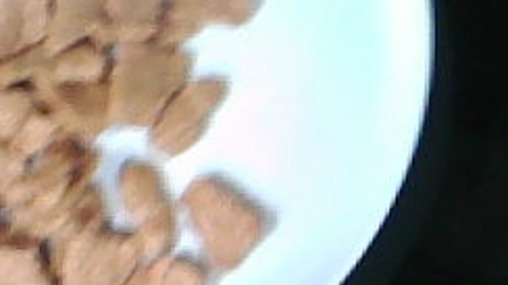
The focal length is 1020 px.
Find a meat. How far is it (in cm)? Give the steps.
Location: (227, 221)
Opposite edges: (208, 178), (244, 257)
Apparent span = sqrt((244 - 208)**2 + (257 - 178)**2) = 87 px
Actual span ~ 2.3 cm
Depth = focal length * actual span / apparent span = 1020 * 2.3 / 87 = 27.0 cm
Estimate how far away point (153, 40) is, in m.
0.274
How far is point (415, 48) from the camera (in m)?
0.235
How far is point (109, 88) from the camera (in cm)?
27.2
